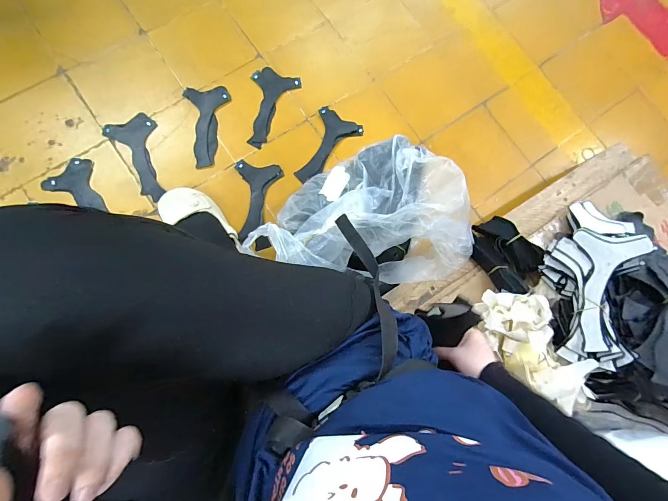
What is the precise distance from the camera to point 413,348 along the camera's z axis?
41.0 cm

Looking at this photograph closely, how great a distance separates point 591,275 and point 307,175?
22.43 inches

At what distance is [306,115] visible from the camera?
0.769 meters

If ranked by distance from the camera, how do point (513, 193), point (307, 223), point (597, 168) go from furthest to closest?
point (513, 193) → point (597, 168) → point (307, 223)

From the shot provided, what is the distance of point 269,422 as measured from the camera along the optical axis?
0.345 meters

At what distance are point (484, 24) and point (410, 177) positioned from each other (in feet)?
1.842

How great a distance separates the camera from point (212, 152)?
732 mm

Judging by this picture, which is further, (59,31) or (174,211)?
(59,31)

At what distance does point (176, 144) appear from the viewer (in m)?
0.726

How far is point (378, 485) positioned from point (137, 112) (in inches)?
33.01

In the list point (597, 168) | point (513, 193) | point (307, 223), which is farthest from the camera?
point (513, 193)

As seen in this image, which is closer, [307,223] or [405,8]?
[307,223]

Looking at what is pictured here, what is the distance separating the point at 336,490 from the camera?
218 millimetres

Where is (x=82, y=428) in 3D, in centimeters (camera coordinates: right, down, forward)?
(-14.7, 10.4, 19.0)

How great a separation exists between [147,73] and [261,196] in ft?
1.271

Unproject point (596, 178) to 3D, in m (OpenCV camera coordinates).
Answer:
(0.547, -0.151, 0.682)

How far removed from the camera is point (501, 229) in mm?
626

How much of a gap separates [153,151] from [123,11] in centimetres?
35.2

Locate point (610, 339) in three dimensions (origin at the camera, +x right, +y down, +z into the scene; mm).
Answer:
(417, 135, 494)

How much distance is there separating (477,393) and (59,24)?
3.528ft

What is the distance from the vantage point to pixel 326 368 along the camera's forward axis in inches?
14.77

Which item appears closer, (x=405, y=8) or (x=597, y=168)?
(x=597, y=168)

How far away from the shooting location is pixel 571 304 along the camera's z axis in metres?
0.541
